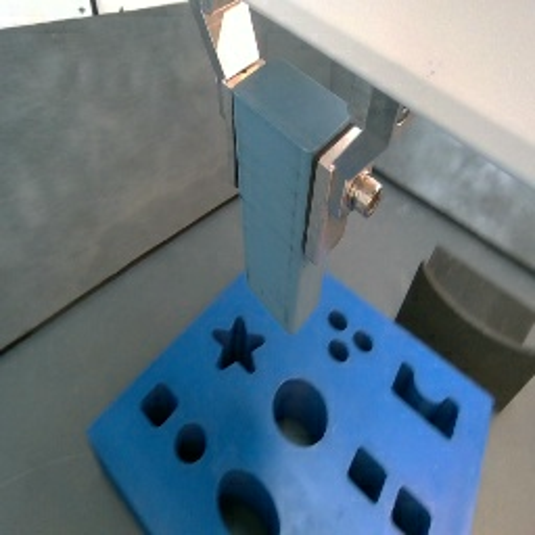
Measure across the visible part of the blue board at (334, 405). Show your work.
Physical size ≈ 30.1 cm
Opposite edges: (111, 405), (490, 405)
Size in pixels = 490 − 111 = 379 px
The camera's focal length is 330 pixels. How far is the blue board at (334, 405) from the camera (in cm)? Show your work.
Depth = focal length × physical size ÷ size in pixels = 330 × 30.1 ÷ 379 = 26.2 cm
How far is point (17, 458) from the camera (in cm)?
25.3
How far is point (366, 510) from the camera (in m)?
0.213
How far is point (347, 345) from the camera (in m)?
0.289
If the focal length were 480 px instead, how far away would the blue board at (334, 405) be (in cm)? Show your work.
Depth = focal length × physical size ÷ size in pixels = 480 × 30.1 ÷ 379 = 38.1 cm
